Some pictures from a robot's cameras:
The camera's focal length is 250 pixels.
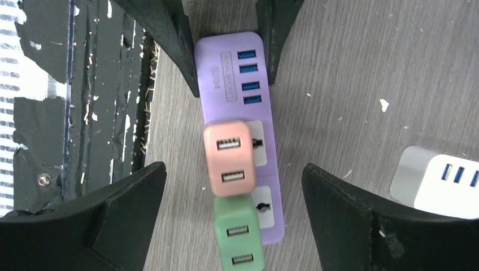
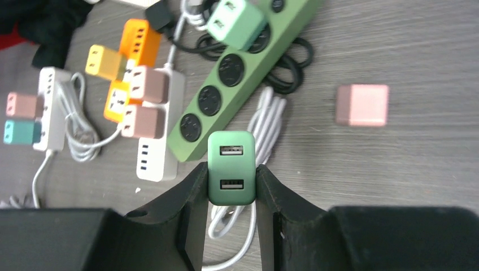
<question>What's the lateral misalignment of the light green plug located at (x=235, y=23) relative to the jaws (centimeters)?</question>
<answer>right: 0.3</answer>
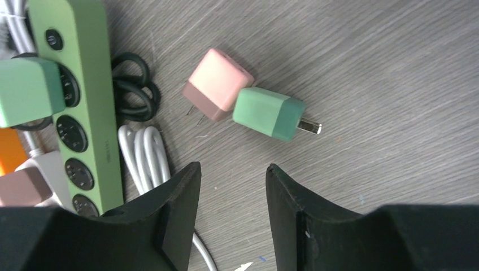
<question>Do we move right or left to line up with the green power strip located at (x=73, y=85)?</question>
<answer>left</answer>
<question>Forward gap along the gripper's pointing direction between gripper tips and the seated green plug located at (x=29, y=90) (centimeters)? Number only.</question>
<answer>5.3</answer>
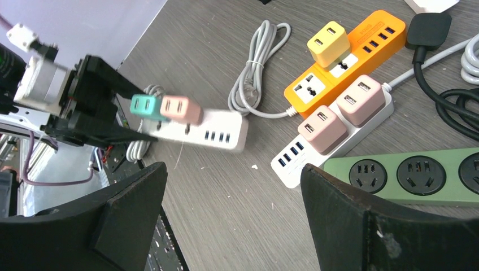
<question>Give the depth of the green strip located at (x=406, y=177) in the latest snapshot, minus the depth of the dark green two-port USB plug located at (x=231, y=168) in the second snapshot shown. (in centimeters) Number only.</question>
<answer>9.9</answer>
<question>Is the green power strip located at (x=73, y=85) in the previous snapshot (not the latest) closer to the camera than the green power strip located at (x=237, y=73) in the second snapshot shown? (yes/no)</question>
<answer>yes</answer>
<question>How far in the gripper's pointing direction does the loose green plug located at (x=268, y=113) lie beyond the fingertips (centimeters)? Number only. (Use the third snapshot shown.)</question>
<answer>3.8</answer>
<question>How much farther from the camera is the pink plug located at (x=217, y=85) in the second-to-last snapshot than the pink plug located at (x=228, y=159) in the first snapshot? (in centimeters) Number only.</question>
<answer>5.9</answer>
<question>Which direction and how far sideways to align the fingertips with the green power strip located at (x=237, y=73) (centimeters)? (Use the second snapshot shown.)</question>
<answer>right: 0.5</answer>
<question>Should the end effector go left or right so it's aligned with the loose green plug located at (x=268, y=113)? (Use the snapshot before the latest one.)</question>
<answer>right</answer>
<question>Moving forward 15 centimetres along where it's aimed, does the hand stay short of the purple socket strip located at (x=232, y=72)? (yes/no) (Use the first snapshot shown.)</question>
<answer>no</answer>
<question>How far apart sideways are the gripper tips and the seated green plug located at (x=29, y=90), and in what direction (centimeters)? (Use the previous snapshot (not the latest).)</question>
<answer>left: 14.3</answer>
